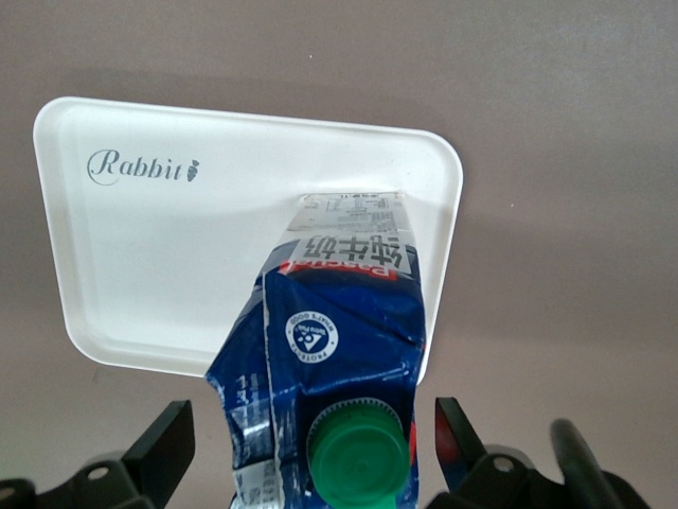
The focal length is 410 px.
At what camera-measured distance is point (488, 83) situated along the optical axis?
264 millimetres

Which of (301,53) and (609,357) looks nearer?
(301,53)

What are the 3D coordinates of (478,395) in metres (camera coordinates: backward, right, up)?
(-0.350, 0.117, -0.119)

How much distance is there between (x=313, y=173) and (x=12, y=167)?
0.230 m

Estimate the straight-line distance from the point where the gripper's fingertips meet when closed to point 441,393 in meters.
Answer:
0.218

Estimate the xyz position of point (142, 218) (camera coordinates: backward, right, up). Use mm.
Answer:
(-306, -150, 28)

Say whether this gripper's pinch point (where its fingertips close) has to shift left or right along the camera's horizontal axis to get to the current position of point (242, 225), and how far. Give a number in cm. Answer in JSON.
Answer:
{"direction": "left", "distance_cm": 6.3}

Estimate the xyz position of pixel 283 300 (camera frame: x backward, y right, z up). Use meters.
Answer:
(-0.126, -0.018, -0.014)

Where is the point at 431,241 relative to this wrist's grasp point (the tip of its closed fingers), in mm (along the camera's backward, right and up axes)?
(-133, 76, 71)

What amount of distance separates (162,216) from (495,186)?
24.3 cm

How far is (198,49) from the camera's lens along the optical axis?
10.62 inches

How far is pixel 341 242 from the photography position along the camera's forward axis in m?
0.170

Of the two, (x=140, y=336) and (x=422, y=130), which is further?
(x=140, y=336)

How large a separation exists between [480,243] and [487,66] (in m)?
0.120

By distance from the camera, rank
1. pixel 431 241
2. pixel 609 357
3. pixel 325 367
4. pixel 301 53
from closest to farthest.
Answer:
pixel 325 367 → pixel 301 53 → pixel 431 241 → pixel 609 357

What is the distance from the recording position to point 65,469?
0.419m

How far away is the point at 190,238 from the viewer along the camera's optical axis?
309 mm

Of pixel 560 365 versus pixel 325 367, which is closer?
pixel 325 367

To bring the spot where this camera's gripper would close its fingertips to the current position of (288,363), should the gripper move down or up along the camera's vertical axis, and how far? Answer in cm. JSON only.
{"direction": "up", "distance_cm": 2.9}

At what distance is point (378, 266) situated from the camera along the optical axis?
0.147 m

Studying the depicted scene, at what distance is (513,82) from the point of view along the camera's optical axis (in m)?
0.263

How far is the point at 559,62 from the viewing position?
257 millimetres

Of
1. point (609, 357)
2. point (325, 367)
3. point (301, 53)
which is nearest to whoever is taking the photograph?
point (325, 367)

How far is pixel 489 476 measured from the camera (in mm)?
100

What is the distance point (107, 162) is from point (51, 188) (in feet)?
0.159

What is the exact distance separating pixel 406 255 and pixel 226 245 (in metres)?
0.184

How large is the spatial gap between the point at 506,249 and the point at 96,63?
317 mm
